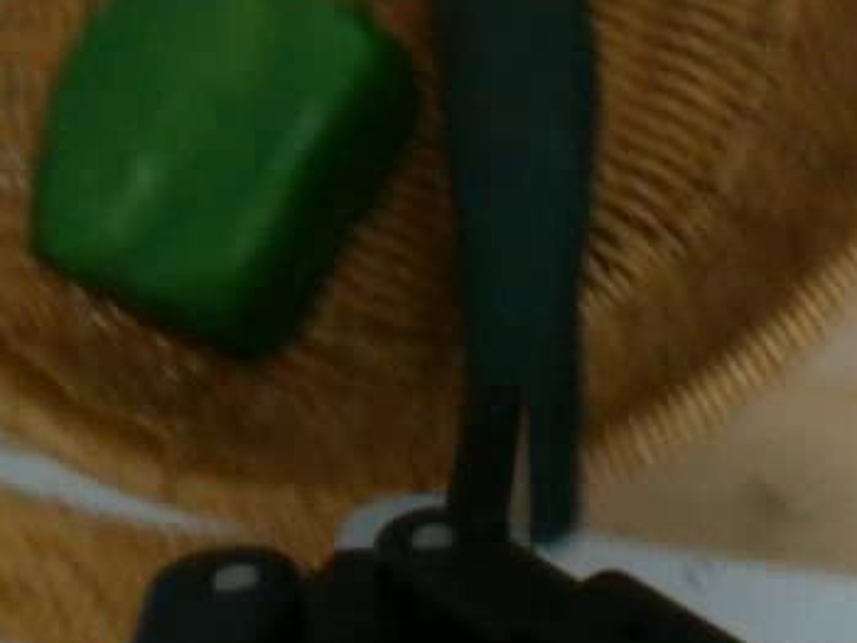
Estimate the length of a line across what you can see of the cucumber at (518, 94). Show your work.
Physical span ≈ 3.2 cm
Edge pixels: (444, 102), (595, 87)
Span in pixels = √((595 - 444)² + (102 - 87)²) = 152 px
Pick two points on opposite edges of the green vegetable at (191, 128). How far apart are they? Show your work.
Physical span ≈ 7.3 cm
Edge pixels: (66, 62), (360, 219)
Span in pixels = √((360 - 66)² + (219 - 62)²) = 333 px
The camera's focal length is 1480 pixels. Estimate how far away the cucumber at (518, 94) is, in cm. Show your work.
Distance = focal length · physical span / span in pixels = 1480 · 3.2 / 152 = 31.2 cm
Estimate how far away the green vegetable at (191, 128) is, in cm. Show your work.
Distance = focal length · physical span / span in pixels = 1480 · 7.3 / 333 = 32.4 cm
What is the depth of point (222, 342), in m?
0.325
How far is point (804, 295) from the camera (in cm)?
29.0
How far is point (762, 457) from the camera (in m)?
0.338
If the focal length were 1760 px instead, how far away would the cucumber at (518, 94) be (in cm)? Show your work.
Distance = focal length · physical span / span in pixels = 1760 · 3.2 / 152 = 37.1 cm
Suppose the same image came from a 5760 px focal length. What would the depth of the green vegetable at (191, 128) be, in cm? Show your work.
Distance = focal length · physical span / span in pixels = 5760 · 7.3 / 333 = 126.3 cm
